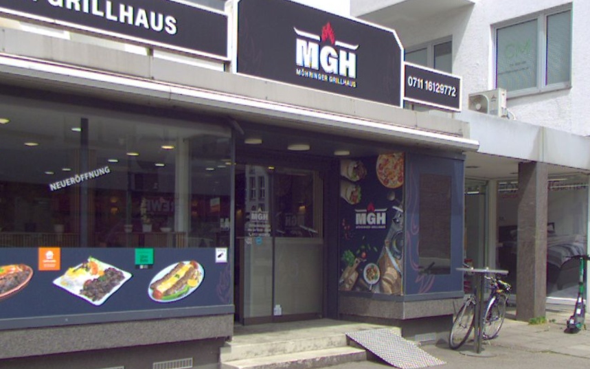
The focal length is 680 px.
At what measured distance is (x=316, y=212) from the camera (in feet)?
34.0

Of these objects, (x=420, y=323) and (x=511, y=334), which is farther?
(x=511, y=334)

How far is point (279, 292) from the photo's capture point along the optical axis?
9699 millimetres

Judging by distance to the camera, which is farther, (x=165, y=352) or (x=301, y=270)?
(x=301, y=270)

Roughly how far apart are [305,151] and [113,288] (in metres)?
3.98

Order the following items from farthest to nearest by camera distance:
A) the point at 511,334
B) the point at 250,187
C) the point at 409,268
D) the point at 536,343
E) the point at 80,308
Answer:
the point at 250,187
the point at 511,334
the point at 536,343
the point at 409,268
the point at 80,308

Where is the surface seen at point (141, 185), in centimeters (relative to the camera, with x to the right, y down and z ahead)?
(-327, 2, 1442)

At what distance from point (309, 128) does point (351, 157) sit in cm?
204

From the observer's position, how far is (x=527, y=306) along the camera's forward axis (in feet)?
41.5

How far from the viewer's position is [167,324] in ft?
22.2

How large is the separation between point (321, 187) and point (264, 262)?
1502 millimetres

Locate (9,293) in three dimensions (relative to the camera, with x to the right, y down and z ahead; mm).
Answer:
(-2484, 902, 5748)

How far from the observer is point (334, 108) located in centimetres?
843

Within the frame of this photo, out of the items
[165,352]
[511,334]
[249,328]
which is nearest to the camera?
[165,352]

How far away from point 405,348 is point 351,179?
2654 mm

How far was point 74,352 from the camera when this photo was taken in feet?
20.4

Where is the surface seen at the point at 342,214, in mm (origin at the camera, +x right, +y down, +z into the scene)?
(691, 435, 10069)

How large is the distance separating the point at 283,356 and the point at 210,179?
27.5 feet

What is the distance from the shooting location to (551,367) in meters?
8.09

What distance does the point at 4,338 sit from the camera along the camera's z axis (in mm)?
5663

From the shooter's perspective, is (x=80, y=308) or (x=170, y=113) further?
(x=170, y=113)

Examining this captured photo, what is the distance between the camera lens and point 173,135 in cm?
853

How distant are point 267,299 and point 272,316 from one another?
285 millimetres
